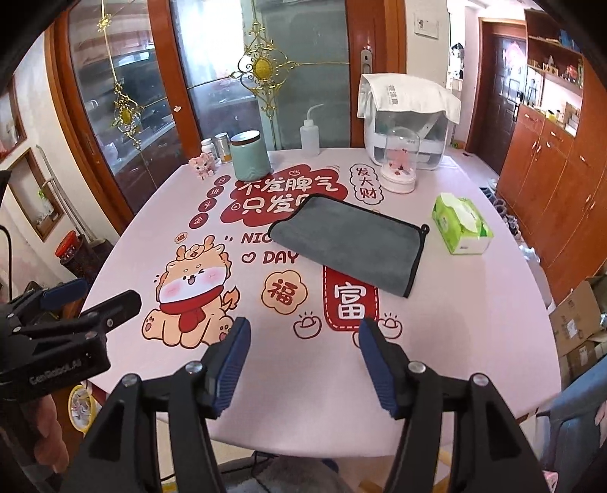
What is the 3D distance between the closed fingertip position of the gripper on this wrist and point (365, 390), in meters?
0.230

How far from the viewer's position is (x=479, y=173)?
6.673ft

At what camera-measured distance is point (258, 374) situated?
1.025 feet

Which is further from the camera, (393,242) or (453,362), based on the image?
(393,242)

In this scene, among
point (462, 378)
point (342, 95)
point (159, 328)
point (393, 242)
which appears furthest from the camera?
point (342, 95)

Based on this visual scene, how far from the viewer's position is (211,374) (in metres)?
0.076

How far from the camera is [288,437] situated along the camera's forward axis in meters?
0.249

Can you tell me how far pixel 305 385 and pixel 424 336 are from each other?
0.201 metres

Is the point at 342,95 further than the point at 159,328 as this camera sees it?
Yes

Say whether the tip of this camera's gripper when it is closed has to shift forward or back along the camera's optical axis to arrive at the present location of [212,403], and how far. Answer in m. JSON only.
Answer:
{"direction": "back", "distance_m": 0.065}

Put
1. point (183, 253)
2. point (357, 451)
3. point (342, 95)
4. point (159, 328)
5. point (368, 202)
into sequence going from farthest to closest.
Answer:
1. point (342, 95)
2. point (368, 202)
3. point (183, 253)
4. point (159, 328)
5. point (357, 451)

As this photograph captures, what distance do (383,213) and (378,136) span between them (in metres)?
0.258

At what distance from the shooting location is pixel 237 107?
2.301 ft

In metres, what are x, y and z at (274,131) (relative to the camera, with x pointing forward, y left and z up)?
(0.795, 0.113, 0.500)

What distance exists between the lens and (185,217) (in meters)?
0.585

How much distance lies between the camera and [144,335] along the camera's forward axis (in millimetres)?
358

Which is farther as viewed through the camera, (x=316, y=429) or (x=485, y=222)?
(x=485, y=222)

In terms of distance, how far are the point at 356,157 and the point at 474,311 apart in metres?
0.599

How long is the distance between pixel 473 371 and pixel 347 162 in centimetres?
67.2

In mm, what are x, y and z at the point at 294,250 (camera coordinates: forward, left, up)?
(450, 18, 20)

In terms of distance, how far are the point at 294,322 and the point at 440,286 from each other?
27.4 centimetres

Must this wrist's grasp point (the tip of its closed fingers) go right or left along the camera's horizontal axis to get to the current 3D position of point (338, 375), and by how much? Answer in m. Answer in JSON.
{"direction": "right", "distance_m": 0.049}

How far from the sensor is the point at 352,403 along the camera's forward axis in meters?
0.274

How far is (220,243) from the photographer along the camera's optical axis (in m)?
0.499

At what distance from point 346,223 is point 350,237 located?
0.045 m

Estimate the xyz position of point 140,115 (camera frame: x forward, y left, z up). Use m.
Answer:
(0.698, 0.741, 0.662)

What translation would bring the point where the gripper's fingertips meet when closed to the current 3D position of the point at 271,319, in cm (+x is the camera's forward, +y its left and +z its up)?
(24.2, 5.5, -6.0)
